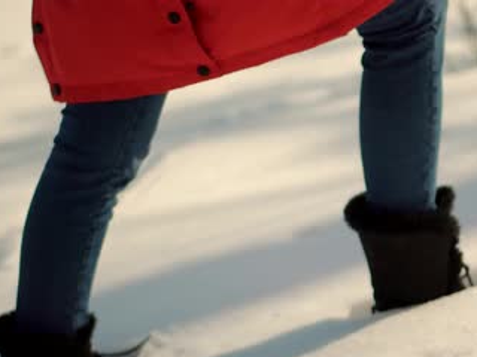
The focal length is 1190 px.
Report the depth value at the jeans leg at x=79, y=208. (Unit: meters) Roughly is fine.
1.7 metres.
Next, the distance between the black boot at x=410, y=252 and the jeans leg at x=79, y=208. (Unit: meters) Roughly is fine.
0.5 metres.
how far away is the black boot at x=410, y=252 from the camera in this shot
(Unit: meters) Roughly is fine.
1.8 metres.
